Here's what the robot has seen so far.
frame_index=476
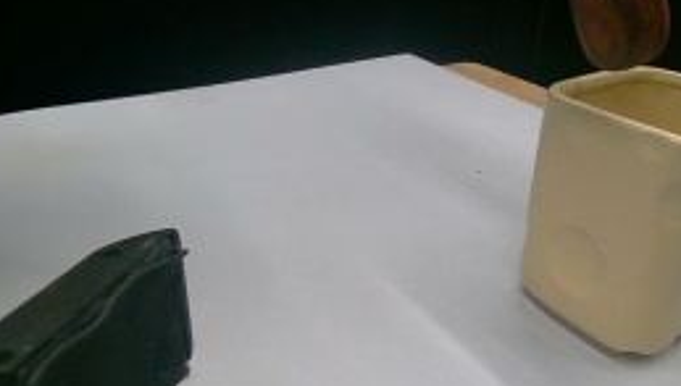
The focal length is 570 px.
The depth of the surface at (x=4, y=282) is 32 cm.
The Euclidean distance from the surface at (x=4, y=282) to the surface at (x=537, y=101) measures 49 cm.
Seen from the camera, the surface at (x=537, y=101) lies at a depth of 59 cm.
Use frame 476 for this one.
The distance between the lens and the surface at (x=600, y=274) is 23 cm.
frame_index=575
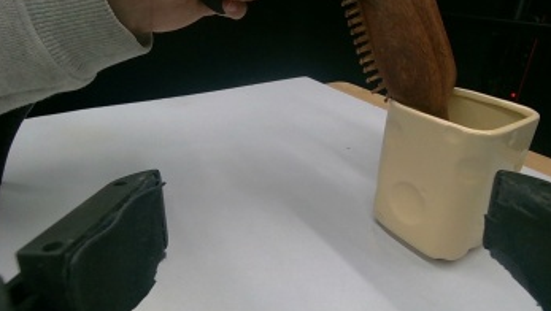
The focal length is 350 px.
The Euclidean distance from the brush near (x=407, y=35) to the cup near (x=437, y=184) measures 11 cm.
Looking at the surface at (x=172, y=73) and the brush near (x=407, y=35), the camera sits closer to the brush near (x=407, y=35).
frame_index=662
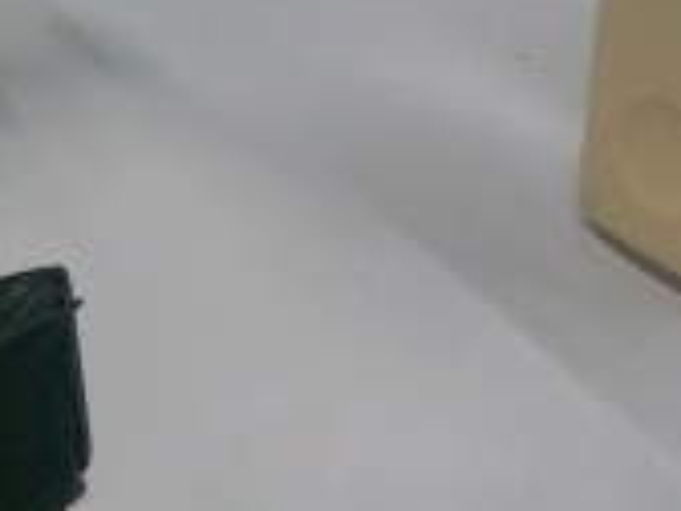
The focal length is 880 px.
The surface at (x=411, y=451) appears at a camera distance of 21 cm.
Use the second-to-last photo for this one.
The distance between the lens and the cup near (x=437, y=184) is 22 cm.
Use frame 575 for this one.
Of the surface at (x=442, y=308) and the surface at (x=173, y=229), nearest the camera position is the surface at (x=442, y=308).
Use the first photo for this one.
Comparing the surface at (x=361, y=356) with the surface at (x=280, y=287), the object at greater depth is the surface at (x=280, y=287).
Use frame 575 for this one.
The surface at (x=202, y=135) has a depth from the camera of 46 cm.
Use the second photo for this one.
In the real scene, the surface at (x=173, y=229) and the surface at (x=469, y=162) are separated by 23 cm, point to point.
